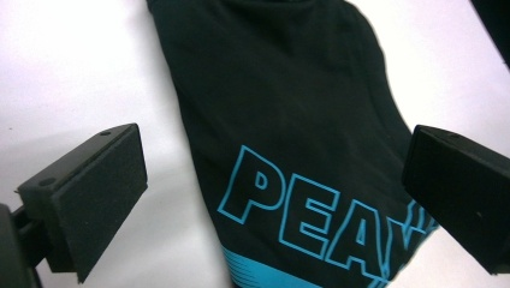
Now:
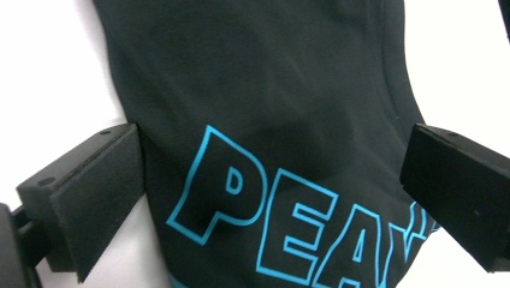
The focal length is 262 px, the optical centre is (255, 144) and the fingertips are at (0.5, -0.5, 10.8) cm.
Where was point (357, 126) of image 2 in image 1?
[353, 143]
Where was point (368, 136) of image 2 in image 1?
[363, 150]
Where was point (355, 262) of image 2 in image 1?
[358, 244]
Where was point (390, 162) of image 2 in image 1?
[384, 170]
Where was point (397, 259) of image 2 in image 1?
[397, 246]
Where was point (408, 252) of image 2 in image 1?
[408, 242]
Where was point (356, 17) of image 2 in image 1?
[343, 66]
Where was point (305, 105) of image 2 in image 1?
[310, 129]
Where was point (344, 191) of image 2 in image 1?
[344, 189]
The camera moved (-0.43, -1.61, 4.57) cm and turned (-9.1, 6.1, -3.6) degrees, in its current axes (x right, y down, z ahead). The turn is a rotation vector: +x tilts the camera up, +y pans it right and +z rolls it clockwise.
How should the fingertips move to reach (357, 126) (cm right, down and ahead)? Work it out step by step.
In image 1: (353, 143)
Lens distortion: small
Without the rotation = (353, 143) rotated by (9.1, -6.1, 3.6) degrees = (324, 107)
Shift in x = 324 - 357 = -33 px
Pixels from centre = 324 - 255 = 69 px
Depth = (focal length * move right - pixels from centre * move ahead) / shift = (262 * (-0.43) - 69 * 4.57) / (-33) = (-112.66 - 315.33) / (-33) = -427.99 / (-33) = 13.0 cm
Right of the camera = (x - centre x) * depth / focal length = (357 - 255) * 13.0 / 262 = 5.1 cm
Down from the camera = (y - centre y) * depth / focal length = (126 - 144) * 13.0 / 262 = -0.9 cm
From the fingertips = (right, down, depth) - fingertips = (5.1, -0.9, 13.0) - (0.5, -0.5, 10.8) = (4.6, -0.4, 2.2) cm
Between the fingers? no
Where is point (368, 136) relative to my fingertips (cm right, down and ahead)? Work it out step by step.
In image 1: (363, 150)
Lens distortion: small
Without the rotation = (363, 150) rotated by (9.1, -6.1, 3.6) degrees = (333, 114)
Shift in x = 333 - 368 = -35 px
Pixels from centre = 333 - 255 = 78 px
Depth = (focal length * move right - pixels from centre * move ahead) / shift = (262 * (-0.43) - 78 * 4.57) / (-35) = (-112.66 - 356.46) / (-35) = -469.12 / (-35) = 13.4 cm
Right of the camera = (x - centre x) * depth / focal length = (368 - 255) * 13.4 / 262 = 5.8 cm
Down from the camera = (y - centre y) * depth / focal length = (136 - 144) * 13.4 / 262 = -0.4 cm
From the fingertips = (right, down, depth) - fingertips = (5.8, -0.4, 13.4) - (0.5, -0.5, 10.8) = (5.3, 0.1, 2.6) cm
Between the fingers? no
